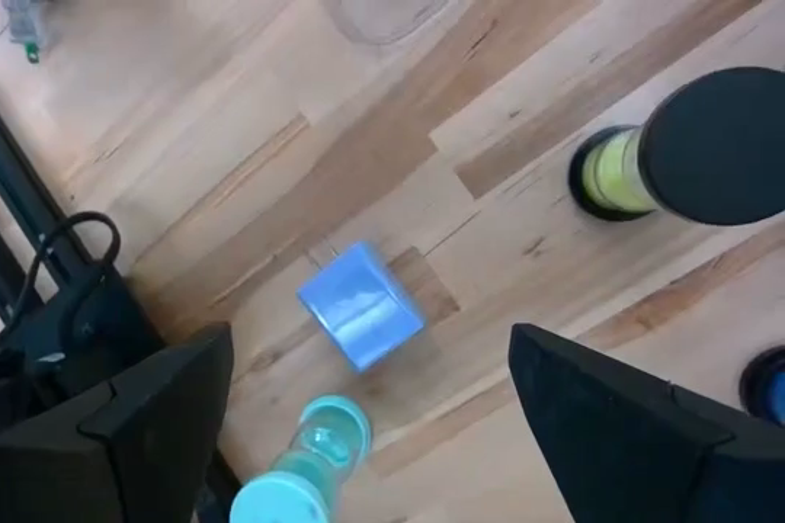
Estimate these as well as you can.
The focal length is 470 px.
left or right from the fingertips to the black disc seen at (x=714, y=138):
Right
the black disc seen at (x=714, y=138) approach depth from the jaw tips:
5 cm
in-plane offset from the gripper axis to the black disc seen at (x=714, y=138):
11 cm right, then 4 cm up
